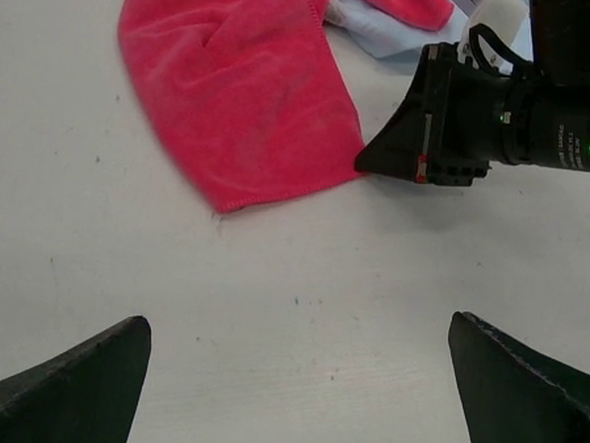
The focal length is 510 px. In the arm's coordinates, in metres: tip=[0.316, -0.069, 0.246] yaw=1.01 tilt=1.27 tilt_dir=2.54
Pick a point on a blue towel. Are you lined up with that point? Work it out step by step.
Blue towel: pixel (380, 20)
Where the gripper would land if lowered straight down: (266, 409)
Error right in the image ≈ 0.094 m
Error up in the image ≈ 0.366 m
Image right, in the arm's axes = (cos(yaw), sin(yaw)) = (cos(1.01), sin(1.01)) = (0.532, 0.847)
Image up, in the arm's axes = (-sin(yaw), cos(yaw)) = (-0.847, 0.532)
Move = error right × image right + error up × image up = 0.094 × (0.532, 0.847) + 0.366 × (-0.847, 0.532) = (-0.260, 0.274) m
Goal = tip + move = (0.316, -0.069) + (-0.260, 0.274) = (0.056, 0.205) m
Length of the move = √((-0.260)² + 0.274²) = 0.378 m
Lined up (within 0.02 m)? 0.378 ≥ 0.02, so no
